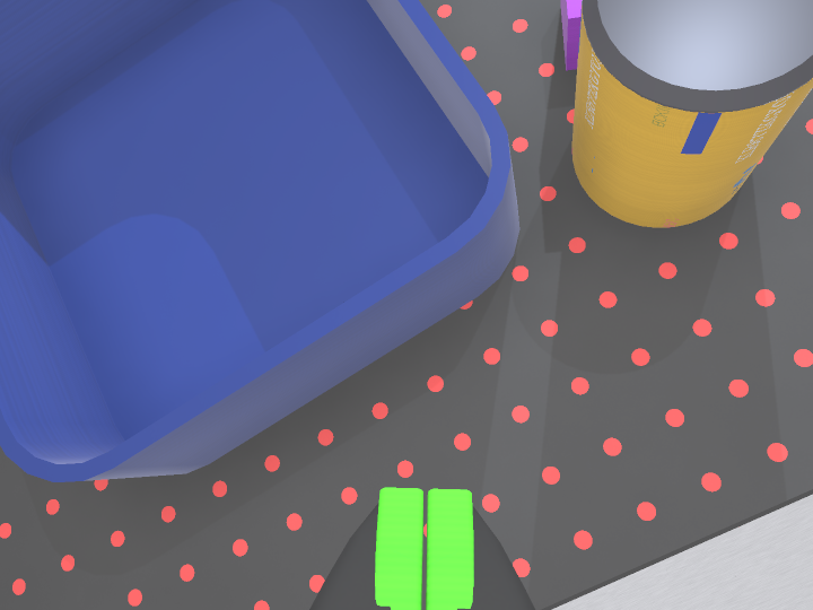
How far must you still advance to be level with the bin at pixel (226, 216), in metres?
Looks like 0.199 meters.

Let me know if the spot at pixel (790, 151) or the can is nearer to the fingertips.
My pick is the can.

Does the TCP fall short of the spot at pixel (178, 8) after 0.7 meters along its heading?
No.

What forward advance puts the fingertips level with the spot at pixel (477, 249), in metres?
Close to 0.120 meters.

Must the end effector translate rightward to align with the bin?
No.

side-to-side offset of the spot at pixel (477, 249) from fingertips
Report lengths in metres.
My estimate is 0.017 meters right.

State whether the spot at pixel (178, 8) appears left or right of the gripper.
Left, no doubt.

